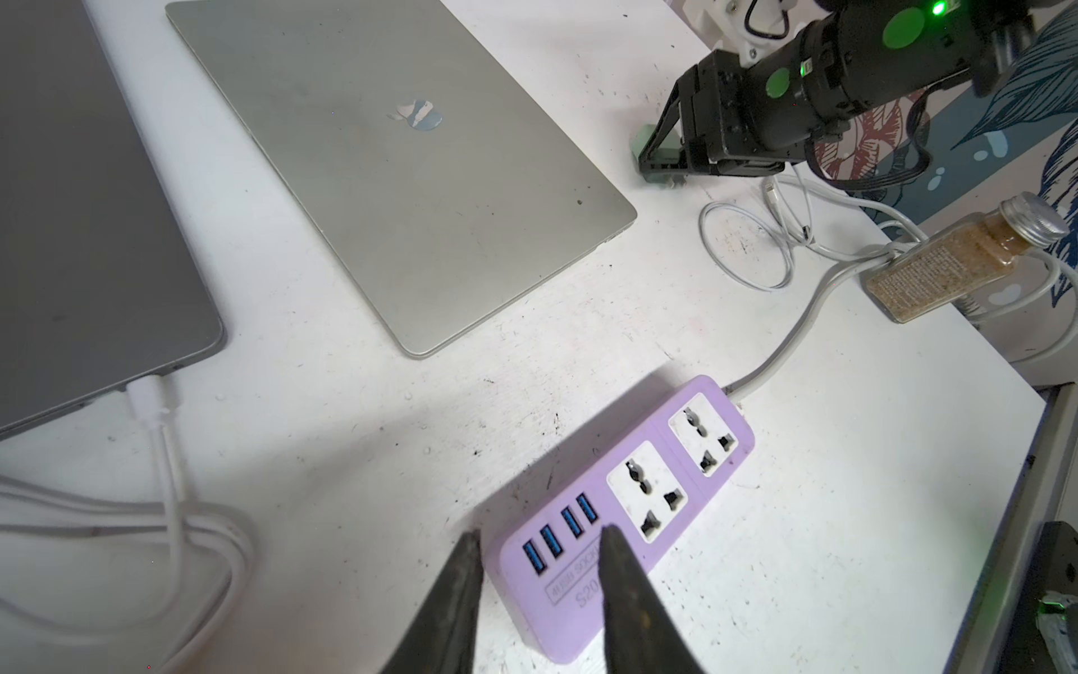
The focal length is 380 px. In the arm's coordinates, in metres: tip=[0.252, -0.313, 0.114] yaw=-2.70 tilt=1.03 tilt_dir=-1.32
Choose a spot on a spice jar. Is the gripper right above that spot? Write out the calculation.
Spice jar: pixel (962, 255)
Going straight down, the gripper lands at: (473, 556)
Error right in the picture ≈ 0.370 m
Error up in the picture ≈ 0.199 m
Picture right, in the arm's axes = (cos(yaw), sin(yaw)) = (cos(-2.70), sin(-2.70)) = (-0.904, -0.427)
Picture up, in the arm's axes = (-sin(yaw), cos(yaw)) = (0.427, -0.904)
Move = error right × picture right + error up × picture up = 0.370 × (-0.904, -0.427) + 0.199 × (0.427, -0.904) = (-0.250, -0.338) m
Target = tip + move = (0.252, -0.313) + (-0.250, -0.338) = (0.002, -0.651) m
Distance to move = √((-0.250)² + (-0.338)²) = 0.420 m
Lined up (within 0.02 m)? 0.420 ≥ 0.02, so no
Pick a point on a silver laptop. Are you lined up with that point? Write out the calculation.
Silver laptop: pixel (407, 163)
Going straight down, the gripper lands at: (473, 556)
Error right in the picture ≈ -0.066 m
Error up in the picture ≈ 0.217 m
Picture right, in the arm's axes = (cos(yaw), sin(yaw)) = (cos(-2.70), sin(-2.70)) = (-0.904, -0.427)
Picture up, in the arm's axes = (-sin(yaw), cos(yaw)) = (0.427, -0.904)
Move = error right × picture right + error up × picture up = -0.066 × (-0.904, -0.427) + 0.217 × (0.427, -0.904) = (0.152, -0.168) m
Target = tip + move = (0.252, -0.313) + (0.152, -0.168) = (0.404, -0.481) m
Distance to move = √(0.152² + (-0.168)²) = 0.227 m
Lined up (within 0.02 m)? 0.227 ≥ 0.02, so no
